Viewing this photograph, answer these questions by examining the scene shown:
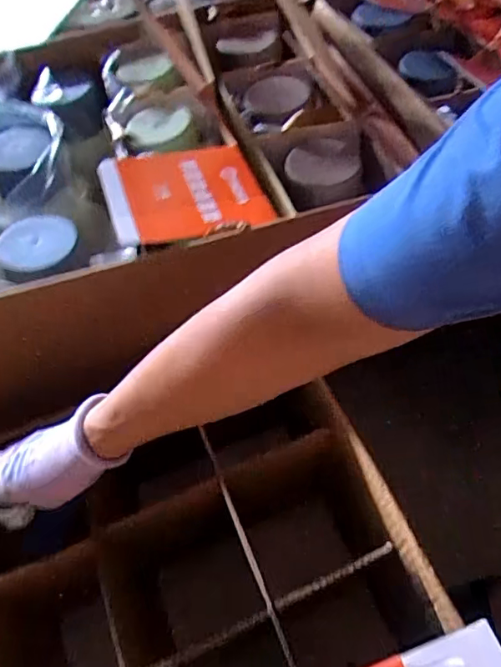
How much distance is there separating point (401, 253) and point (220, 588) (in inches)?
19.22

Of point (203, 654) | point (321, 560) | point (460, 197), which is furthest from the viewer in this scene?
point (321, 560)

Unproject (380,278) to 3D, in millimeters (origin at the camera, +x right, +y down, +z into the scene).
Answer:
(61, -26, 242)

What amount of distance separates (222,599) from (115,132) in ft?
1.954

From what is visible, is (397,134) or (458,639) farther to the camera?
(397,134)

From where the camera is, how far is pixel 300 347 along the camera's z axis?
0.297 meters

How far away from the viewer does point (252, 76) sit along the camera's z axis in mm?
726

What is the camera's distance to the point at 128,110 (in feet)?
2.318

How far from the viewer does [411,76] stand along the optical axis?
0.686 metres

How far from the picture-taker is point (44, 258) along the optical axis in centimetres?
56.2

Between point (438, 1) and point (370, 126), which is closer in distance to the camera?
point (370, 126)

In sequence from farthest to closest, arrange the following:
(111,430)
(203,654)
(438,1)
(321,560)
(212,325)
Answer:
1. (438,1)
2. (321,560)
3. (203,654)
4. (111,430)
5. (212,325)

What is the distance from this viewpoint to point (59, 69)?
766 mm

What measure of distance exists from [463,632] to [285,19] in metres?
0.863

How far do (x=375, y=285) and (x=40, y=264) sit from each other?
42.6cm

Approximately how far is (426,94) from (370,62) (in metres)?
0.123

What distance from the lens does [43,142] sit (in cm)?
68.9

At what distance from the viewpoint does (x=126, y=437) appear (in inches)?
14.76

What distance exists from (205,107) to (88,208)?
8.34 inches

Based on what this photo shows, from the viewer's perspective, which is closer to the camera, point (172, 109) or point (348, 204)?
point (348, 204)

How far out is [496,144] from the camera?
195 mm

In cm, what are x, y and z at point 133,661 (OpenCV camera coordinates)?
(-12.1, 33.8, 53.4)

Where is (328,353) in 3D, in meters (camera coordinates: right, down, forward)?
(0.045, 0.012, 0.300)
